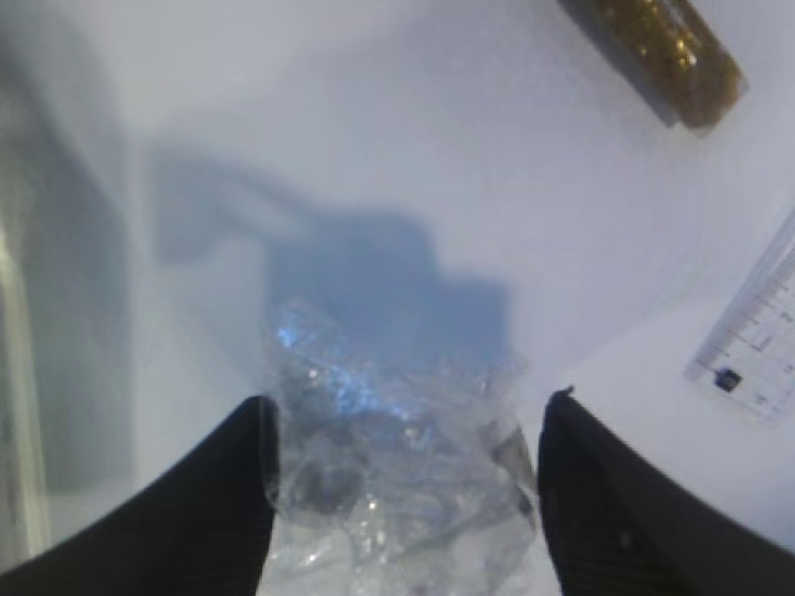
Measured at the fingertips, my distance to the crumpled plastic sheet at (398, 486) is 0.009 m.
